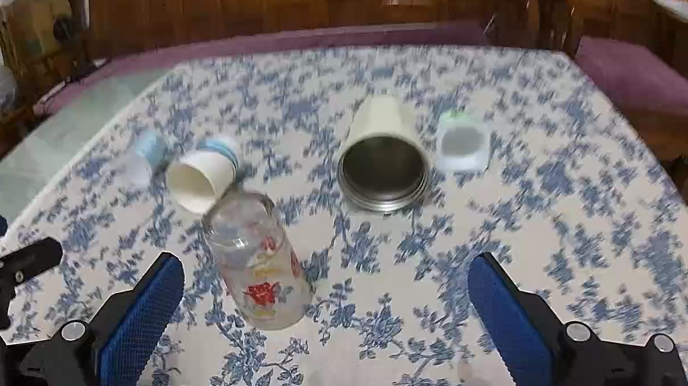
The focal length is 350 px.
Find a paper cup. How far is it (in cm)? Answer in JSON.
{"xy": [205, 172], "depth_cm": 35.9}
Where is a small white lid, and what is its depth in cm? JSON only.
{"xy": [462, 141], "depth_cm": 37.7}
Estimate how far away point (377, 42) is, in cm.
115.2
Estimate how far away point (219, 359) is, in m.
0.242
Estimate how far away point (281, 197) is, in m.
0.397
